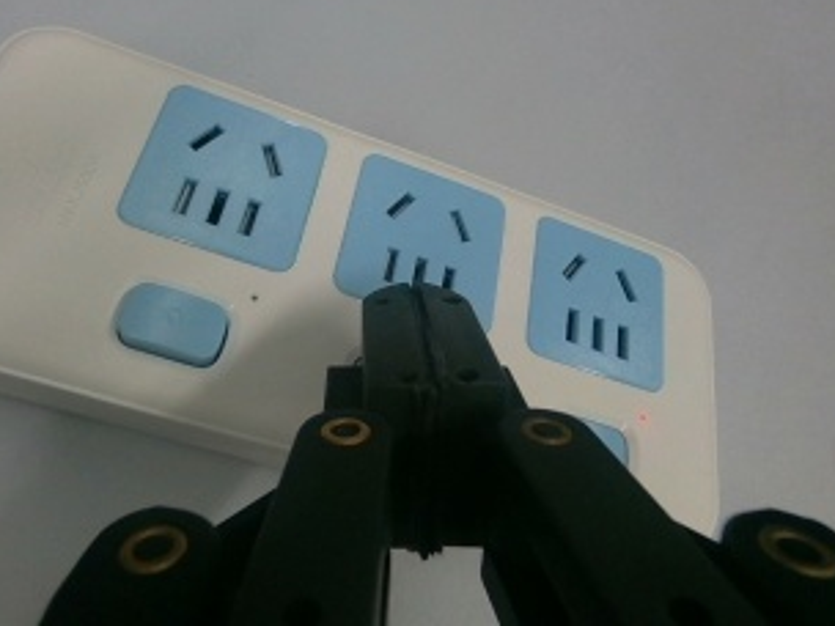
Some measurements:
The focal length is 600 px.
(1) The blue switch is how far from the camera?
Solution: 10.4 cm.
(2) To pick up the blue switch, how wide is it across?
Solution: Close to 1.2 cm.
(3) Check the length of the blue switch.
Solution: It's 1.9 cm long.
